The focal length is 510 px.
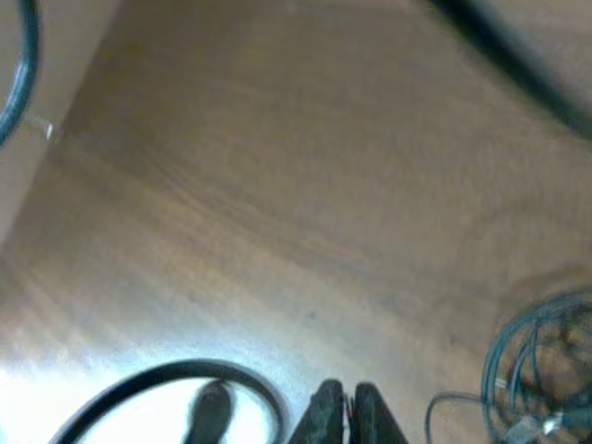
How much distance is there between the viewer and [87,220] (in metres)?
0.73

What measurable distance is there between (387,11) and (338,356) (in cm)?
34.6

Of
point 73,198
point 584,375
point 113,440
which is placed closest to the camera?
point 584,375

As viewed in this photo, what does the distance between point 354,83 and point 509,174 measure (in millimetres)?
194

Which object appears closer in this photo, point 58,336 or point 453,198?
point 453,198

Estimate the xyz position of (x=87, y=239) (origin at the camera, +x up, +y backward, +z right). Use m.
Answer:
(-0.023, -0.716, -0.276)

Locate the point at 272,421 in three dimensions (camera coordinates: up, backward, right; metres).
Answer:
(-0.181, -0.467, -0.020)

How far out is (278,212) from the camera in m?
0.53

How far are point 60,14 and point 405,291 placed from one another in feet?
2.21

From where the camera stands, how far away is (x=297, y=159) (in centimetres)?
53.3

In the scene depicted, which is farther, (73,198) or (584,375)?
(73,198)

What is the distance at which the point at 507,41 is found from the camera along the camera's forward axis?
16.77 inches

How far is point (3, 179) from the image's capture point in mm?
817

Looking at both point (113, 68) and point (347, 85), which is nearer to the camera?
point (347, 85)

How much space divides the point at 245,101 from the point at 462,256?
12.87 inches

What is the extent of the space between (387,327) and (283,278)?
4.84 inches

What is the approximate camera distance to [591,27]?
386 millimetres

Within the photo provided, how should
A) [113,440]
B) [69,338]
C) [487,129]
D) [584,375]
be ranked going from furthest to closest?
1. [69,338]
2. [113,440]
3. [487,129]
4. [584,375]

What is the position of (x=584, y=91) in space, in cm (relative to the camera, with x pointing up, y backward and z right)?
(10.2, -37.5, 22.6)

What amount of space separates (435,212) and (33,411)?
0.58m

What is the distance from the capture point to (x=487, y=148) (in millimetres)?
412

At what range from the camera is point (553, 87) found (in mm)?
392

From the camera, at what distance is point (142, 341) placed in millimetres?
600
